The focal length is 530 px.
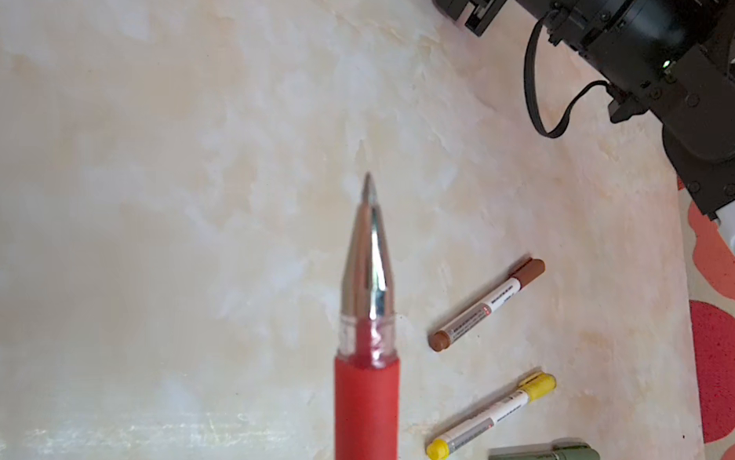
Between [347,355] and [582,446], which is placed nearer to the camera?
[347,355]

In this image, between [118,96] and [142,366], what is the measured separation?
0.310 feet

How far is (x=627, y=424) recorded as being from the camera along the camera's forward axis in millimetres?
482

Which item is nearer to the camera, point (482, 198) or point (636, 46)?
point (636, 46)

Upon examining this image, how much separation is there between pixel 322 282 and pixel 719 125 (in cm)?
22.0

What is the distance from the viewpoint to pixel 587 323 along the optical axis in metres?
0.460

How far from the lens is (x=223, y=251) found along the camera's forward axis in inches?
8.66

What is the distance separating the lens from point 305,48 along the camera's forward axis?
28.2cm

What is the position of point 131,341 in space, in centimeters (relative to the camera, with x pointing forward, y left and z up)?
(18.5, 8.5, -3.8)

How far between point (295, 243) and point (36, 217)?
10.6 centimetres

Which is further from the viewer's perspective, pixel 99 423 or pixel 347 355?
pixel 99 423

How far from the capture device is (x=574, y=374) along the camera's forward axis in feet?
1.390

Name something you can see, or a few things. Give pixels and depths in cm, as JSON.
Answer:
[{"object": "red pen", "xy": [365, 447], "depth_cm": 7.8}]

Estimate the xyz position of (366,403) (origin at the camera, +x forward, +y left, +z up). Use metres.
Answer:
(0.078, 0.000, -0.025)

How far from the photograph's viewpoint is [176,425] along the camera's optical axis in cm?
18.8

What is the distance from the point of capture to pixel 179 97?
8.75 inches

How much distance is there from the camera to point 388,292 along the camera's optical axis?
0.079 metres

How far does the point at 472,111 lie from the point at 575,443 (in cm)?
25.2
